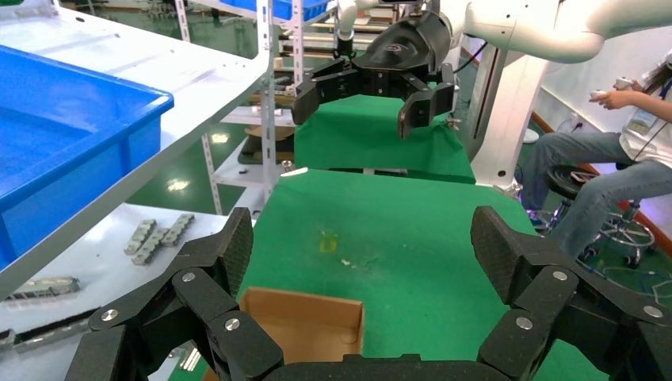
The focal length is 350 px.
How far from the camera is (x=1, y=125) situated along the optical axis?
14.89 inches

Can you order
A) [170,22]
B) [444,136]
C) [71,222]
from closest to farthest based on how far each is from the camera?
[71,222], [444,136], [170,22]

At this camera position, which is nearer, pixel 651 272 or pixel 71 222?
pixel 71 222

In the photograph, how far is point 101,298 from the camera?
67.5cm

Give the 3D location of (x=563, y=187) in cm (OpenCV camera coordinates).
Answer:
(107.9, -3.4, 163.3)

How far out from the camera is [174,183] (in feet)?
7.360

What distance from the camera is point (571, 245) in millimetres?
1614

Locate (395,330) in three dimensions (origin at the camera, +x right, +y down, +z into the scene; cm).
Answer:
(8.9, 20.7, 52.4)

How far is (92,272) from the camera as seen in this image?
73.0cm

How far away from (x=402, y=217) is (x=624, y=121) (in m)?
2.351

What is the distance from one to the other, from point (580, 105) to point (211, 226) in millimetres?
3020

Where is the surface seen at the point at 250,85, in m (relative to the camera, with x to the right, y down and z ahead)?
(-0.157, -0.197, 0.621)

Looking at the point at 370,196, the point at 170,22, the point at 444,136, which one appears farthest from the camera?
the point at 170,22

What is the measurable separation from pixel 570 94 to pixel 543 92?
0.486 meters

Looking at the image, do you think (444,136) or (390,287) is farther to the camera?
(444,136)

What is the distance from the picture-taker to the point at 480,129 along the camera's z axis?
1.810 metres

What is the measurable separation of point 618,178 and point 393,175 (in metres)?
0.958

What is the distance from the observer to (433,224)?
0.744 m

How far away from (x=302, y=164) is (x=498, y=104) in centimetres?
107.3

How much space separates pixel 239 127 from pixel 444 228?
2521 mm

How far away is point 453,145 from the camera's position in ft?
4.301

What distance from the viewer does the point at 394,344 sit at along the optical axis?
0.504 metres

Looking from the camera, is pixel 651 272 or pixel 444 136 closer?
pixel 444 136
